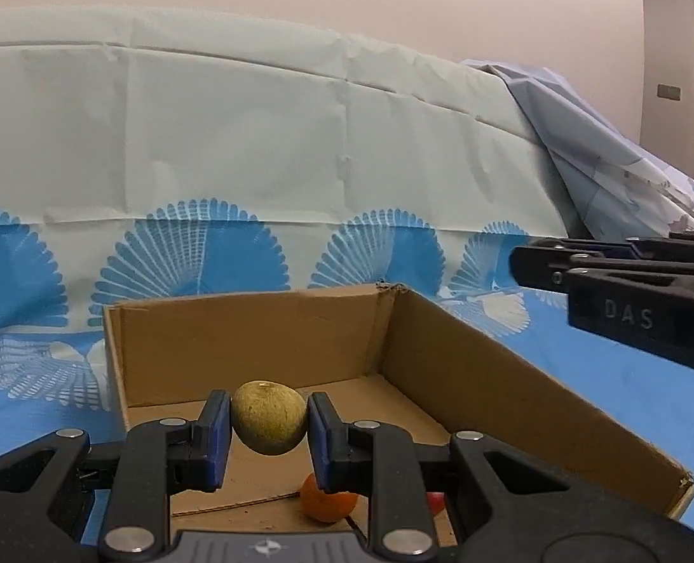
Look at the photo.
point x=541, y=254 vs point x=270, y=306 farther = point x=270, y=306
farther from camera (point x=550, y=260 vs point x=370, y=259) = point x=370, y=259
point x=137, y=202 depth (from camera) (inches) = 20.3
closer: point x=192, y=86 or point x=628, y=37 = point x=192, y=86
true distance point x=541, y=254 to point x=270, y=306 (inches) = 10.1
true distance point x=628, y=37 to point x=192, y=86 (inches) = 73.2
